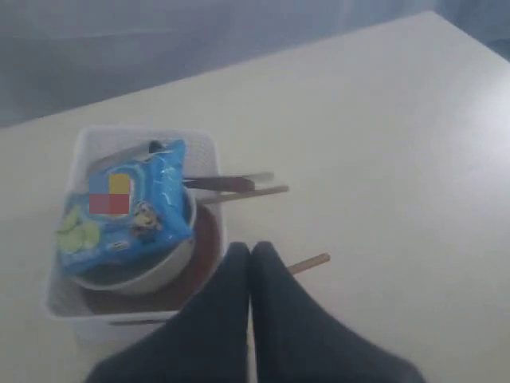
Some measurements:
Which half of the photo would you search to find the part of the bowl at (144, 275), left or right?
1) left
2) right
1
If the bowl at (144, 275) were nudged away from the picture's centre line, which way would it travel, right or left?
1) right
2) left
2
